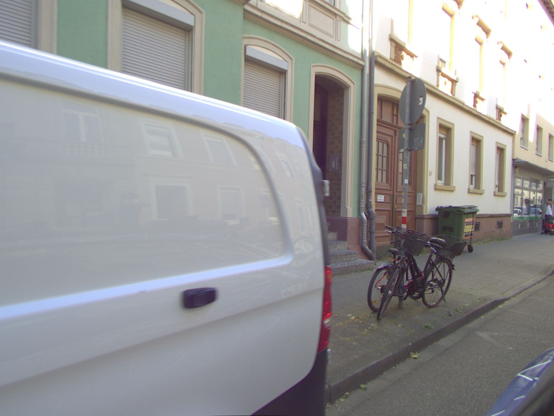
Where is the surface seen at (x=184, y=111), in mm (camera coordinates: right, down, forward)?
(-315, -314, 1137)

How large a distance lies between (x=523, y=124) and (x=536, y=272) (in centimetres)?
1128

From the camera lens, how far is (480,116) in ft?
43.5

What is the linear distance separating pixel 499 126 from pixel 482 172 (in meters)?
2.55

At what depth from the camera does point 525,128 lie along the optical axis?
1782 cm

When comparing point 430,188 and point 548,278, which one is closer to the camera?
point 548,278

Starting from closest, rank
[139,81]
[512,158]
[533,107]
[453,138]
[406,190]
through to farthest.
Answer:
[139,81], [406,190], [453,138], [512,158], [533,107]

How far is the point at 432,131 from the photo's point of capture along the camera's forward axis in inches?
410

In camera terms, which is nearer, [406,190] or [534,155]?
[406,190]

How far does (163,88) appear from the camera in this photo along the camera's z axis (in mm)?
1245

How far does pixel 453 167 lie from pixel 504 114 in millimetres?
5762

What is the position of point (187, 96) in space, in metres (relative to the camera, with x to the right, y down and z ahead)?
(-0.38, -0.45, 1.41)

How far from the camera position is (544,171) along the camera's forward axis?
2016 centimetres

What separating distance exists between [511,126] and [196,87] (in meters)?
17.6

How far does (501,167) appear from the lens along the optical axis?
51.0 ft

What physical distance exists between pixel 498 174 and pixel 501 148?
56.7 inches

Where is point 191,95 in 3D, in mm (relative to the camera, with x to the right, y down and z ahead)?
(-301, -376, 1179)

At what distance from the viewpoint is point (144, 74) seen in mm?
1058

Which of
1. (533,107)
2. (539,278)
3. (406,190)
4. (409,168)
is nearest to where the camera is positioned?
(539,278)

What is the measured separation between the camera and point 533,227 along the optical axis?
18.9 meters

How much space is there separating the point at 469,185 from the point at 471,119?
2235 mm

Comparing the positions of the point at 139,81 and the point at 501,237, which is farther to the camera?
the point at 501,237

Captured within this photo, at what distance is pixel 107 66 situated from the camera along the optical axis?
979 millimetres
